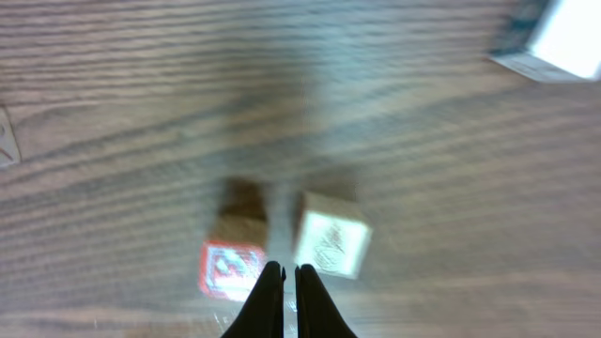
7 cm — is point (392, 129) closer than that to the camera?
no
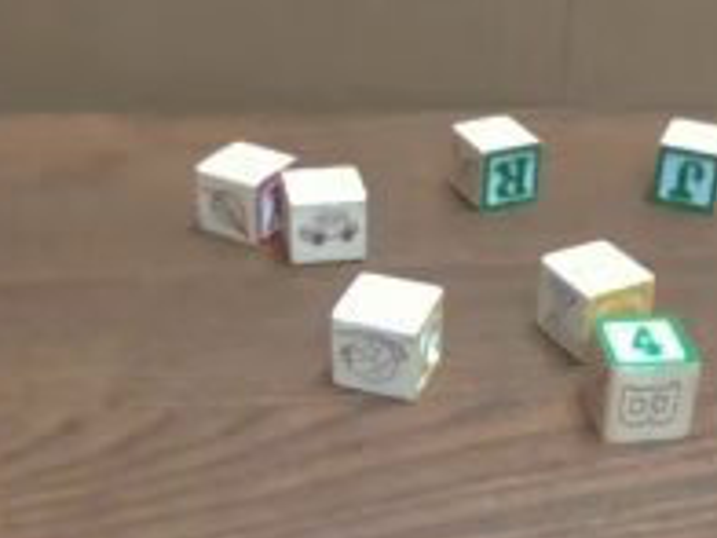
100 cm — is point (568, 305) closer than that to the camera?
yes
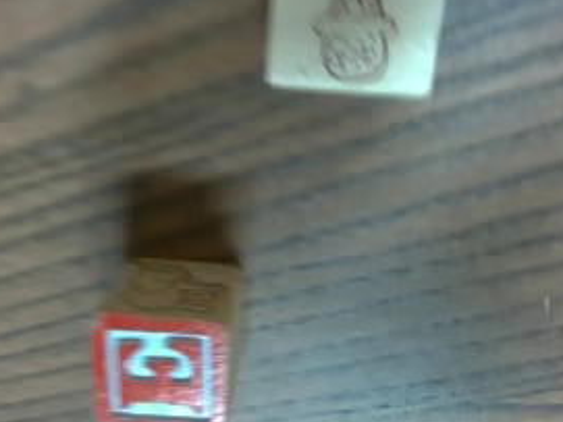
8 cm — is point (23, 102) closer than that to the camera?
no
